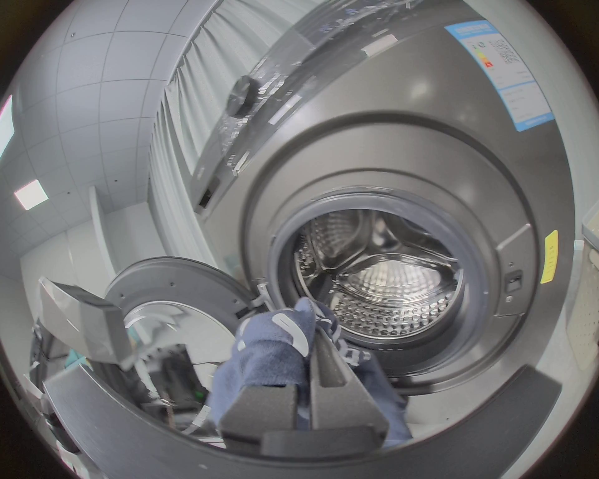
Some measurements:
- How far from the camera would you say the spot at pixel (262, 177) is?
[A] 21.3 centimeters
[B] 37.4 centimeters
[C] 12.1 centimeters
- A
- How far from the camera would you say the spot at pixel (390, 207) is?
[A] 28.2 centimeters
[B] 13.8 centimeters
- B
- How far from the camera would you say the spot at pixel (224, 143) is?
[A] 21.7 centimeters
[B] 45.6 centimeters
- A
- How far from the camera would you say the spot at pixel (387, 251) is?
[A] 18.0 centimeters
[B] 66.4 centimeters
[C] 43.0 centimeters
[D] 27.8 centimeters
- C
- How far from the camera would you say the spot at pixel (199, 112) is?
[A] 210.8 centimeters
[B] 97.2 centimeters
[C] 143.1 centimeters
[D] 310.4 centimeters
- B
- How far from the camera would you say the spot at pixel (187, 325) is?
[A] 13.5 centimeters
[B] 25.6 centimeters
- B
